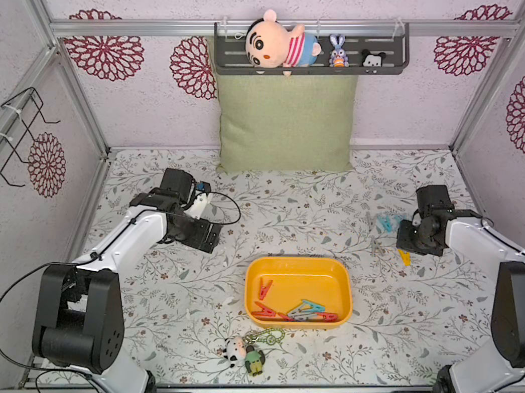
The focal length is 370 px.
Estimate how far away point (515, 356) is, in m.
0.472
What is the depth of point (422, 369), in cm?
81.4
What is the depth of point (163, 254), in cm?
99.4
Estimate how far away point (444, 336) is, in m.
0.859
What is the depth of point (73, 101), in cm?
109.8
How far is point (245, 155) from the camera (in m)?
1.109
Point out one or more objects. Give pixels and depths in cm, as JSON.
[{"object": "red clothespin in box", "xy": [263, 289], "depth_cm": 91.9}, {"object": "yellow plastic storage box", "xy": [326, 281], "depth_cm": 93.5}, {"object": "green square pillow", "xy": [268, 123], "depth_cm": 102.5}, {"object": "small blue bunny figure", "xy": [339, 58], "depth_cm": 91.7}, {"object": "pink boy plush doll", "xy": [269, 44], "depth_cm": 85.7}, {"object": "green toy keychain with chain", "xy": [255, 357], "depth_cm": 81.2}]
